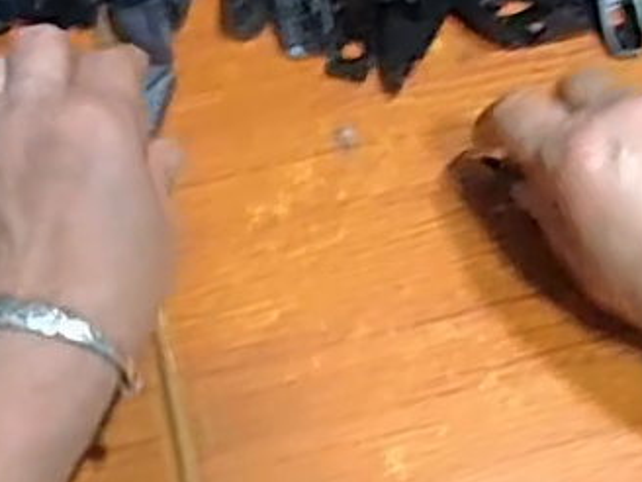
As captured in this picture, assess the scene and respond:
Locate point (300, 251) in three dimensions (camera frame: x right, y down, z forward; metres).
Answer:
(-0.008, 0.004, 0.455)

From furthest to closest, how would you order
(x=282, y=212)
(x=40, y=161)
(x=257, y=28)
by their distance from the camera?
1. (x=257, y=28)
2. (x=282, y=212)
3. (x=40, y=161)

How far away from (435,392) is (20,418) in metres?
0.156

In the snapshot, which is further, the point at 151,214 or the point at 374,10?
the point at 374,10

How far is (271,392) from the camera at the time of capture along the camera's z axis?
16.77 inches

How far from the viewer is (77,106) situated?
1.213 ft

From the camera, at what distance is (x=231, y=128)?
19.11 inches

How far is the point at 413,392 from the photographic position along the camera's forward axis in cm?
42.7

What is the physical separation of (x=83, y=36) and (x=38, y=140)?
158mm

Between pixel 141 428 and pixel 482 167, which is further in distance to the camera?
pixel 482 167

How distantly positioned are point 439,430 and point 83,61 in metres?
0.181

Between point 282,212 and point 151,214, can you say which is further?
point 282,212

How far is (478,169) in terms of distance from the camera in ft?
1.559

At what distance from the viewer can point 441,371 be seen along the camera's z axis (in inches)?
16.94

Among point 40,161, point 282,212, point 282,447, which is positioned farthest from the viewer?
point 282,212

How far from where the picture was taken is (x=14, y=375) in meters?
0.341

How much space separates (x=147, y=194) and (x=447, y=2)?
0.624ft

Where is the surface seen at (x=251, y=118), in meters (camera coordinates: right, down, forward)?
(-0.029, -0.051, 0.488)

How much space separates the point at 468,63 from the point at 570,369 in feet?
0.479

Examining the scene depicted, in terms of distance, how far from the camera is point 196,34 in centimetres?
51.7

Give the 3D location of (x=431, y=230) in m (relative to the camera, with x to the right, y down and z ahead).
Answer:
(0.043, -0.004, 0.460)

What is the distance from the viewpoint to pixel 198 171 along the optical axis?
0.473m

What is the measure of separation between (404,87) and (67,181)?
17.9 centimetres
